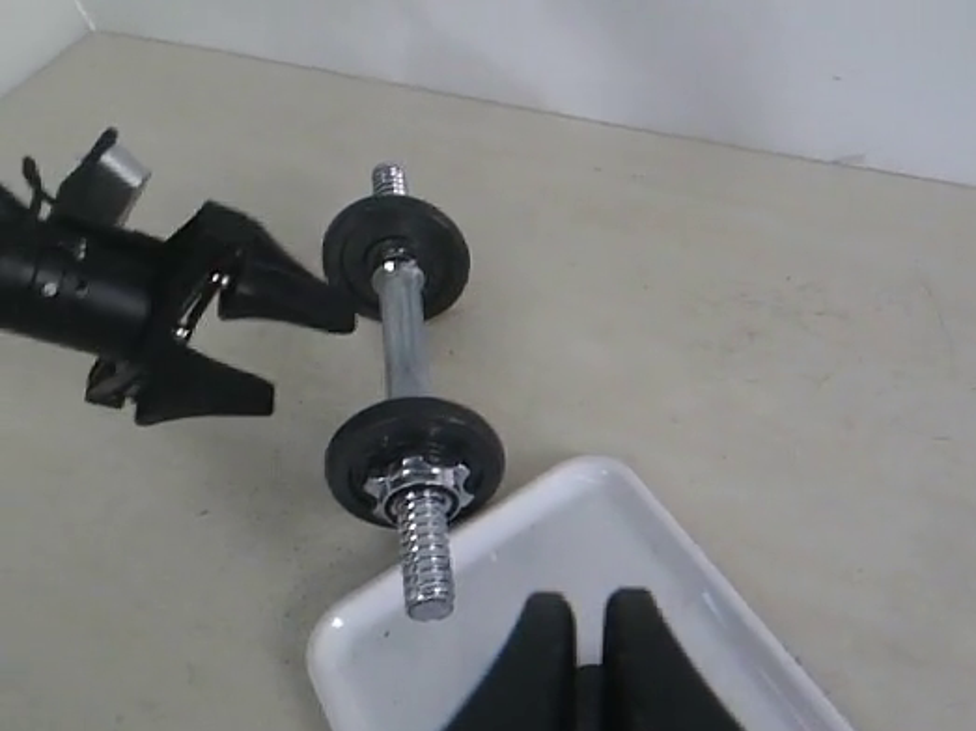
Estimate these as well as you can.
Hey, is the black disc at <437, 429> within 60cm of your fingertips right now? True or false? True
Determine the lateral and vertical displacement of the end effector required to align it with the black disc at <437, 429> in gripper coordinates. Left 7.3cm and down 9.7cm
